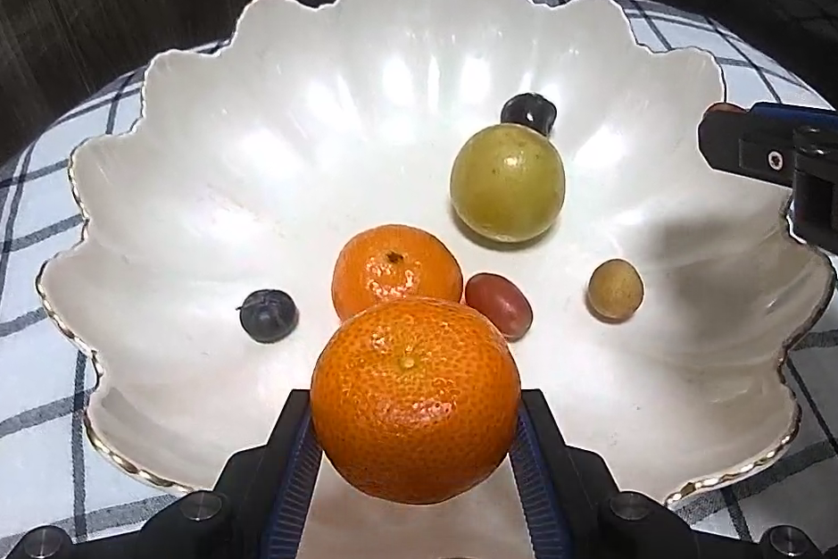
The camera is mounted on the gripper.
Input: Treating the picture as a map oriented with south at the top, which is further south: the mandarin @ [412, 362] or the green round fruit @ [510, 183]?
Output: the green round fruit
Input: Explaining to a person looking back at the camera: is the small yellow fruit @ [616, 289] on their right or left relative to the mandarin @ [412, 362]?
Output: left
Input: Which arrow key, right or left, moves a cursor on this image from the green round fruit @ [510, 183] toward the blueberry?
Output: left
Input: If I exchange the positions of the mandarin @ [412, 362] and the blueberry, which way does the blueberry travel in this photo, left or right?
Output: right
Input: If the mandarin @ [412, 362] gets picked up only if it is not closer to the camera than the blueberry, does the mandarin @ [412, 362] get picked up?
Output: no
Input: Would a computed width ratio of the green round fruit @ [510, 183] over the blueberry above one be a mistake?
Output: no
